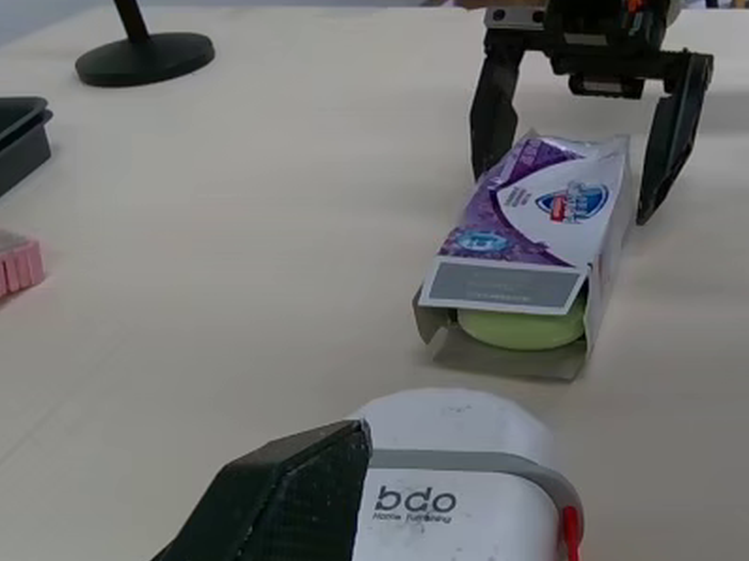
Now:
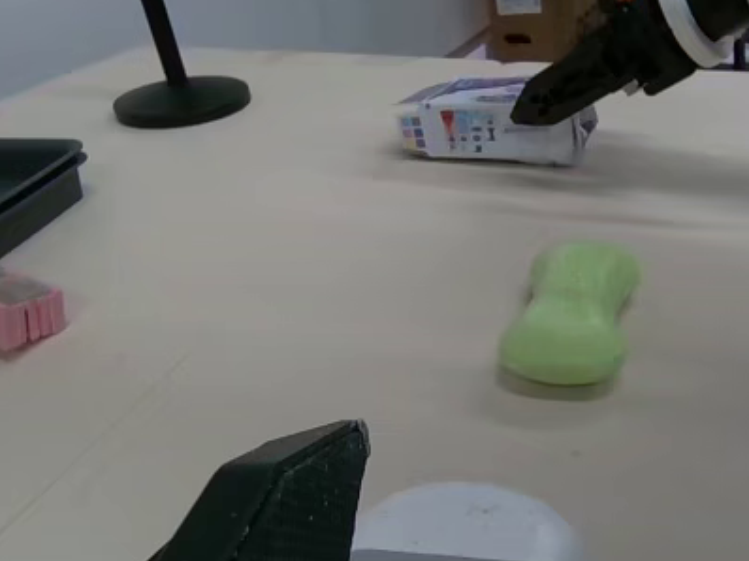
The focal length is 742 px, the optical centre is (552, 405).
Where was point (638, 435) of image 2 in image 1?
[609, 352]
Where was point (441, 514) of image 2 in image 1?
[417, 415]
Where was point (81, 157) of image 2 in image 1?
[47, 114]
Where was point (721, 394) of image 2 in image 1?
[689, 311]
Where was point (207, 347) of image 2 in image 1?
[187, 290]
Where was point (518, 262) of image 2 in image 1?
hidden
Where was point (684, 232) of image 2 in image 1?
hidden
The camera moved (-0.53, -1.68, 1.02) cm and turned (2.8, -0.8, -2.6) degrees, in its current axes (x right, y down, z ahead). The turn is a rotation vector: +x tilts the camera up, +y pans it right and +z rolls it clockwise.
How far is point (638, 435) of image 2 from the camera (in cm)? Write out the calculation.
Same point in image 1: (609, 352)
Lens distortion: small
Corrected for the turn = (609, 352) rotated by (-2.8, 0.8, 2.6) degrees = (621, 391)
Shift in y = 391 − 435 = -44 px
Pixels from centre = 391 − 405 = -14 px
Depth = (focal length × move down − pixels from centre × move ahead) ÷ shift = (742 × (-1.68) − (-14) × 1.02) ÷ (-44) = (-1246.56 − (-14.28)) ÷ (-44) = -1232.28 ÷ (-44) = 28.0 cm
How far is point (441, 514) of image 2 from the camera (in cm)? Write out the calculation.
Same point in image 1: (417, 415)
Lens distortion: small
Corrected for the turn = (417, 415) rotated by (-2.8, 0.8, 2.6) degrees = (426, 445)
Shift in y = 445 − 514 = -69 px
Pixels from centre = 445 − 405 = 40 px
Depth = (focal length × move down − pixels from centre × move ahead) ÷ shift = (742 × (-1.68) − 40 × 1.02) ÷ (-69) = (-1246.56 − 40.8) ÷ (-69) = -1287.36 ÷ (-69) = 18.7 cm
